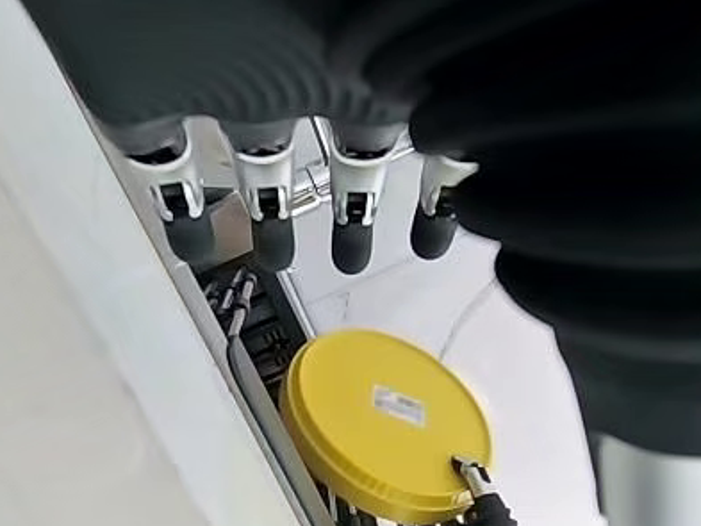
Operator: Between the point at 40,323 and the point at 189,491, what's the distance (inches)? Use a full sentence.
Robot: The point at 40,323 and the point at 189,491 sit about 2.7in from each other.
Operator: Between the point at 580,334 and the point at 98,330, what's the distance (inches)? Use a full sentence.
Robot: The point at 580,334 and the point at 98,330 sit about 5.4in from each other.
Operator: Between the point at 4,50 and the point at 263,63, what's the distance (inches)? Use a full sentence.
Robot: The point at 4,50 and the point at 263,63 sit about 4.4in from each other.
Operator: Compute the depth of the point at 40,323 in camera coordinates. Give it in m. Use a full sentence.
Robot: From the viewpoint of this photo, the point at 40,323 is 0.159m away.
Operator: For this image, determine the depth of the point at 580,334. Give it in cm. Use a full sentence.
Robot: Relative to the camera, the point at 580,334 sits at a depth of 7.0cm.
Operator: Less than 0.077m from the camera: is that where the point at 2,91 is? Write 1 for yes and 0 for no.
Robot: 0
